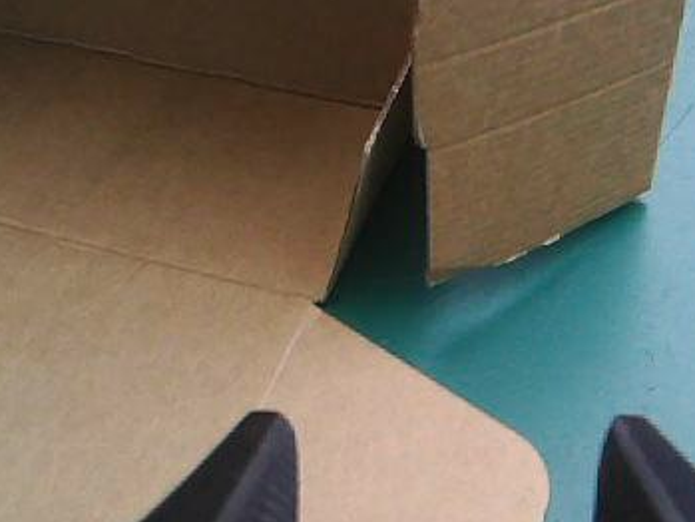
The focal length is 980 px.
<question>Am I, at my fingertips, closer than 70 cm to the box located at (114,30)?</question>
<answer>yes</answer>
